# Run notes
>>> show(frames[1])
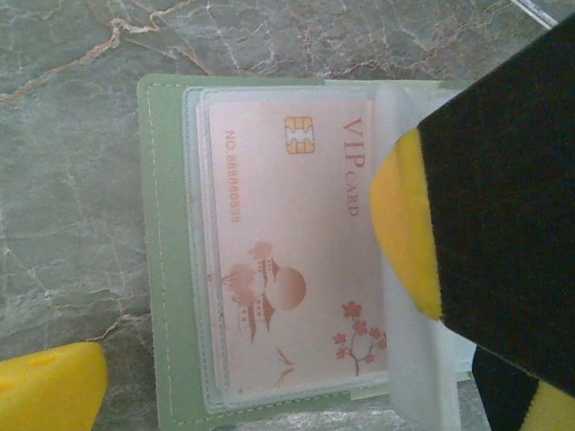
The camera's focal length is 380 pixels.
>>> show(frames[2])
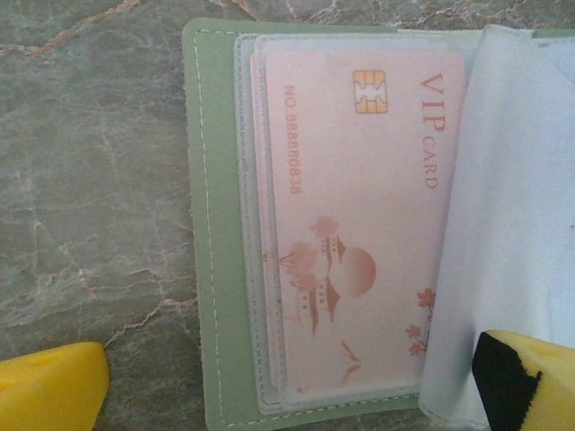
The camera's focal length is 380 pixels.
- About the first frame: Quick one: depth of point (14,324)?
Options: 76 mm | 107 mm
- 107 mm
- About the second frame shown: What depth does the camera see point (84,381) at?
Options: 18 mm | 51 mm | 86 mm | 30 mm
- 86 mm
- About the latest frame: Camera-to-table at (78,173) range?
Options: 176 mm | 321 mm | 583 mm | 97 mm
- 97 mm
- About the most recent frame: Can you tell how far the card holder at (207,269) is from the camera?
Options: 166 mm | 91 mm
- 91 mm
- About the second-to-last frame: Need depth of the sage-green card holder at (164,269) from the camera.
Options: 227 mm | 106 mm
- 106 mm
